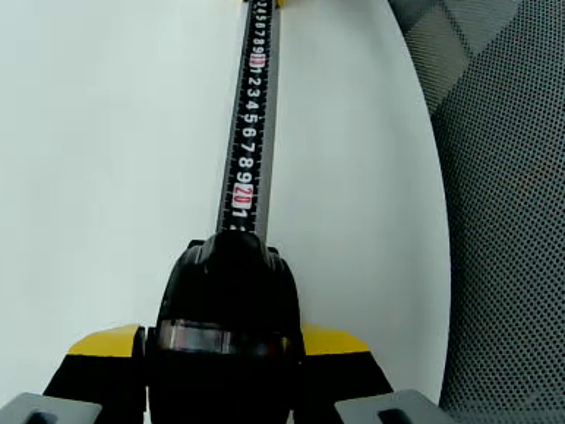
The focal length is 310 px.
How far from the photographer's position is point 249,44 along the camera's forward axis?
21.2cm

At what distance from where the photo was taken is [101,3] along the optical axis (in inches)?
8.38

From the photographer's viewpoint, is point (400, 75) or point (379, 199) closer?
point (379, 199)

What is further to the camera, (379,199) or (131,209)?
(379,199)

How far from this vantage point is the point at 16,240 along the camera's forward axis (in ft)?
0.479

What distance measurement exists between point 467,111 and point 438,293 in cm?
15.6

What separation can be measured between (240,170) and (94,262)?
0.341 ft

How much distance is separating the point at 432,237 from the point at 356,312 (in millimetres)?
74

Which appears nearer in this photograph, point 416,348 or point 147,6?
point 416,348

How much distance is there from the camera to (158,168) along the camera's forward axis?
0.580 feet

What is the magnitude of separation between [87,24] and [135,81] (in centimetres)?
10.3

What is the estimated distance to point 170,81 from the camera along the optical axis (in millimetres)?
196

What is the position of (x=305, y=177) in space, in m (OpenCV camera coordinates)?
(0.014, -0.021, 0.191)

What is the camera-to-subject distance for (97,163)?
171 mm

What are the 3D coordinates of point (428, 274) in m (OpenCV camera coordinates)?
(0.097, 0.043, 0.187)

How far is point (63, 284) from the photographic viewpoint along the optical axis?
147 millimetres

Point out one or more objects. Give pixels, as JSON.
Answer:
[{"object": "grey mesh chair", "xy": [558, 171]}]

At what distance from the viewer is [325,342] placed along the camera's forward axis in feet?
0.309
